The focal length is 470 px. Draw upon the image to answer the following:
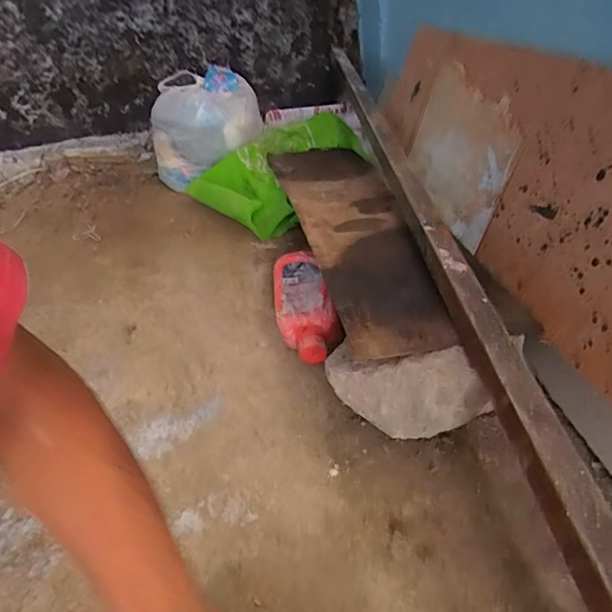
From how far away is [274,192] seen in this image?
1.03 m

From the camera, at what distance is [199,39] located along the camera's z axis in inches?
55.04

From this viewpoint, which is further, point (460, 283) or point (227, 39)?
point (227, 39)

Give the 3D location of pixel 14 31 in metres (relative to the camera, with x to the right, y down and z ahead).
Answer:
(-0.809, -0.763, 1.294)

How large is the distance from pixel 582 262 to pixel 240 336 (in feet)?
1.58

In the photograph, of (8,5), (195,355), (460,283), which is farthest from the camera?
(8,5)

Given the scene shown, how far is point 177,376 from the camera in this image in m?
0.68

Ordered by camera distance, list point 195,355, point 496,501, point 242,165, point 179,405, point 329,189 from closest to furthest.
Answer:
point 496,501 → point 179,405 → point 195,355 → point 329,189 → point 242,165

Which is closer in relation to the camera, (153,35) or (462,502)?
(462,502)

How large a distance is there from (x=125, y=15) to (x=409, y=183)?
1.10 meters

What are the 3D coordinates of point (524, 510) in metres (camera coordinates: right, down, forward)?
(0.223, 0.208, 0.475)

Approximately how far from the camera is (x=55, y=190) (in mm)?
1226

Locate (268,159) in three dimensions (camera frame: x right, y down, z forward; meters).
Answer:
(-0.089, -0.351, 1.118)

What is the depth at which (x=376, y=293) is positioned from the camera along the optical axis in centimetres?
58.2

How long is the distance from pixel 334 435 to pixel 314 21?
137.7 centimetres

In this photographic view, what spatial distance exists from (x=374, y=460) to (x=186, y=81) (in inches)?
40.95

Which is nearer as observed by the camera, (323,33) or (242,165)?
(242,165)

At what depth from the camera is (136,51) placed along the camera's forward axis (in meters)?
1.38

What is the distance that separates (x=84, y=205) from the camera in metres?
1.18

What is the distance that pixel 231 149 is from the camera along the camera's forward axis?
3.590 feet

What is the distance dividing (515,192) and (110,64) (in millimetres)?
1283

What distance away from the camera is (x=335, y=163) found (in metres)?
1.04

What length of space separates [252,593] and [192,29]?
147.7 cm
